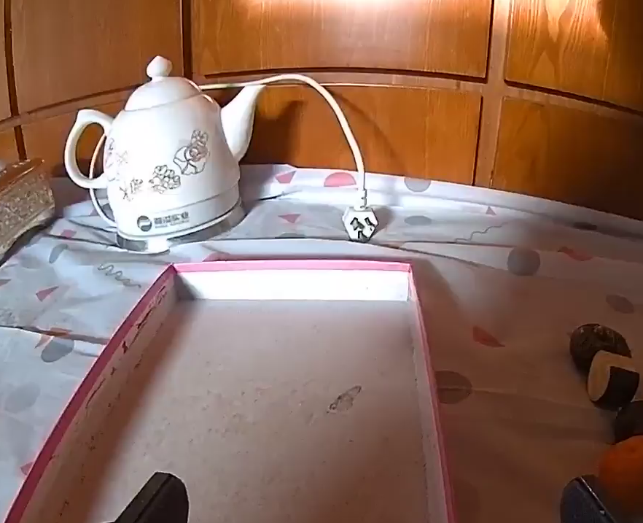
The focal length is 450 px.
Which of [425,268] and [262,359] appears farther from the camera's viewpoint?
[425,268]

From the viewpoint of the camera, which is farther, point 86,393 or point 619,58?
point 619,58

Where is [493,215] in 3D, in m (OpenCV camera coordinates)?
(0.195, -0.058, 0.489)

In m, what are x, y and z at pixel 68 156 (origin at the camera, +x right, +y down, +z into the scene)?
(-0.293, -0.133, 0.453)

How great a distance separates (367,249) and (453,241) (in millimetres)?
108

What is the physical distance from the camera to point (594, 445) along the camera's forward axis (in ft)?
0.668

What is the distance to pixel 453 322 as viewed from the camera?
0.313 meters

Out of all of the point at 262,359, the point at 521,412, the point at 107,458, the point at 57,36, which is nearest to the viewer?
the point at 107,458

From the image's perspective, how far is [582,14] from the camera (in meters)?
0.401

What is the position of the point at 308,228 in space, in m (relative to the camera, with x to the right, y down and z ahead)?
(-0.014, -0.035, 0.473)

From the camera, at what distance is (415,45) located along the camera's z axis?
1.569 ft

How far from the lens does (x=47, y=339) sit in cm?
31.7

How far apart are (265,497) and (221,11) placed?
558 mm

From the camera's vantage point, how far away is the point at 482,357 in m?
0.276

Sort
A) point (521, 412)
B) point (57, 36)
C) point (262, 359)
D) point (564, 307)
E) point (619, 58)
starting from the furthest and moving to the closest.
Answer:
1. point (57, 36)
2. point (619, 58)
3. point (564, 307)
4. point (262, 359)
5. point (521, 412)

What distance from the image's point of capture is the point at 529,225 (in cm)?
47.1

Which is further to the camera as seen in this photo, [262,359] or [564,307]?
[564,307]

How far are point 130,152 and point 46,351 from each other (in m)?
0.213

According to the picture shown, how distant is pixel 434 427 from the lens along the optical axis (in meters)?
0.186

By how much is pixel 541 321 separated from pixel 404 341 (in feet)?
0.393

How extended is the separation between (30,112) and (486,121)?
733 millimetres

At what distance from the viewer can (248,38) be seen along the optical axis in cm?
52.1

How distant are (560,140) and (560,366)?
0.330 metres
